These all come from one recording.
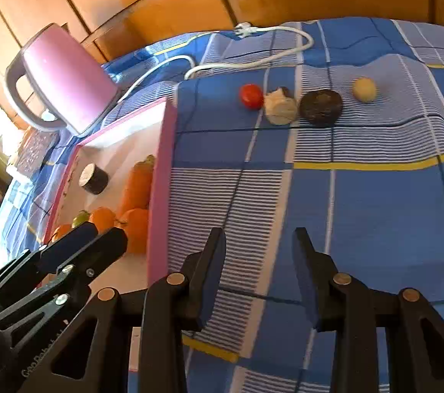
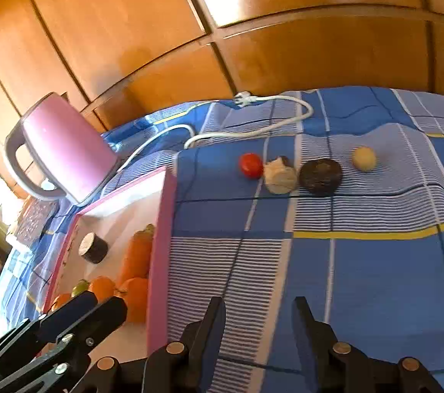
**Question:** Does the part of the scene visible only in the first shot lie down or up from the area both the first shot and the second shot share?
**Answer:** down

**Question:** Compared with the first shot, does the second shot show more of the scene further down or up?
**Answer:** up

